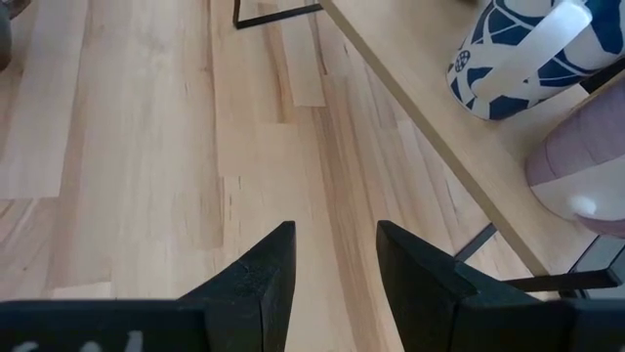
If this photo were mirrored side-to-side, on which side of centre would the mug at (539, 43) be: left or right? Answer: Left
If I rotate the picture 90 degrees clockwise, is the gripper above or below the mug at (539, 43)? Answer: Above
